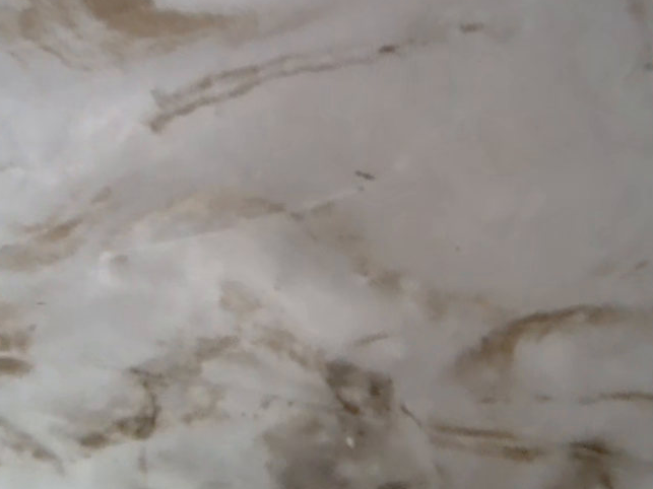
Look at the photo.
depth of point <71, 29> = 0.115 meters
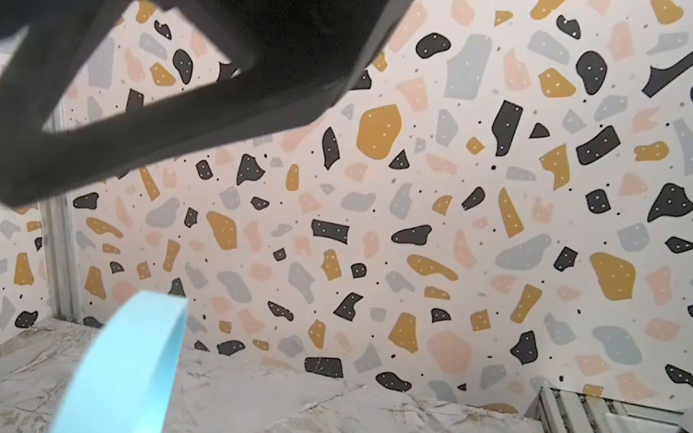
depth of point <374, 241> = 0.716 meters
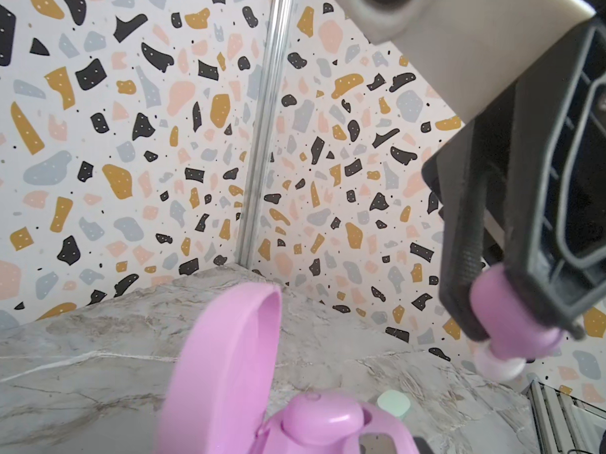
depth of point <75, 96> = 0.513 meters
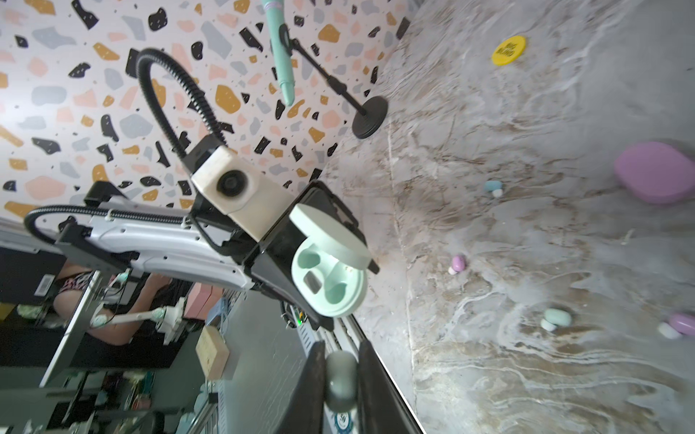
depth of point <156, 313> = 1.164 meters
